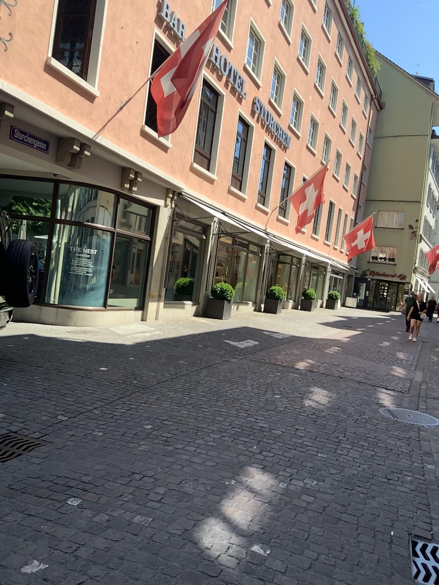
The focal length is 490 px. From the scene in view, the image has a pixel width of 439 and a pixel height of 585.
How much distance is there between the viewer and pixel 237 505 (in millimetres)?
2961

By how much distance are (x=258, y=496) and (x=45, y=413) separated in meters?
2.15

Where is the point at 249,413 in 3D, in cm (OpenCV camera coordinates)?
(29, 124, 495)

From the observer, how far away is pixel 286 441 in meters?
4.27

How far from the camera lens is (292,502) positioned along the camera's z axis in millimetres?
3115

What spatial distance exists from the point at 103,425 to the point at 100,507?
1.49 metres

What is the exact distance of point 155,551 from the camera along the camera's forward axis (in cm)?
236

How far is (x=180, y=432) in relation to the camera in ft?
13.7

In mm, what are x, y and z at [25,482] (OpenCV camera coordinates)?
(-1174, 1151, 2941)

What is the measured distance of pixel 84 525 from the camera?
250cm

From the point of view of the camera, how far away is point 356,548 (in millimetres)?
2697

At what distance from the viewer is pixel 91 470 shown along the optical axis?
10.5ft

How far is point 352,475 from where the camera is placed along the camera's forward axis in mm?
3732

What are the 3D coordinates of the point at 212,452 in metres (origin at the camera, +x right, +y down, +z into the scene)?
(-0.06, 1.25, 3.77)
